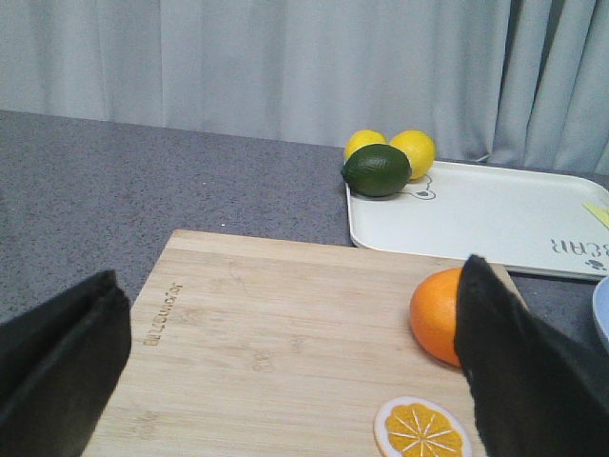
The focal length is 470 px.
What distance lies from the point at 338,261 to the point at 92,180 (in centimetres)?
32.9

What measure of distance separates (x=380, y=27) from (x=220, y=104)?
0.873 feet

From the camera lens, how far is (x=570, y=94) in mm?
720

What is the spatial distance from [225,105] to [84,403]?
26.98 inches

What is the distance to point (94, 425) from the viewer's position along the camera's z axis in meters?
0.086

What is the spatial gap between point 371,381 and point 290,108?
0.503 metres

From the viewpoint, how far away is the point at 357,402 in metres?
0.305

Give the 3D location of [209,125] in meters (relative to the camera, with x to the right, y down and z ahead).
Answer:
(-0.153, -0.132, 0.750)

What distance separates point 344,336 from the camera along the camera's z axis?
1.169 feet

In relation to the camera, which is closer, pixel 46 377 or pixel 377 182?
pixel 46 377

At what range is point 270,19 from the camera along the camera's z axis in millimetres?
673

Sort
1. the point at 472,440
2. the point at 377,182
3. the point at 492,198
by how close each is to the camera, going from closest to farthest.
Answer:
the point at 472,440 < the point at 377,182 < the point at 492,198

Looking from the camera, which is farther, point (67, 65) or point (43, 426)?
point (67, 65)

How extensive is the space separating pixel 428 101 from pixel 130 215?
18.58 inches

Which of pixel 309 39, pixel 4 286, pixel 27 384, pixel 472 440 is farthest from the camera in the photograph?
pixel 309 39

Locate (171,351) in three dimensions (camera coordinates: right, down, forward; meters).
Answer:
(-0.093, 0.100, 0.326)

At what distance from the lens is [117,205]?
1.729ft

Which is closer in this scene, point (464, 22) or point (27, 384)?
point (27, 384)

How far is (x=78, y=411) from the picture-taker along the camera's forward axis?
0.080 meters

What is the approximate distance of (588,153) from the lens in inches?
29.91

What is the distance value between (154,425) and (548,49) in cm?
70.9

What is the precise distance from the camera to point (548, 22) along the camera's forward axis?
67.2 centimetres

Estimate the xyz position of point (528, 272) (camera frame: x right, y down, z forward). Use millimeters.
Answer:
(229, 67, 482)
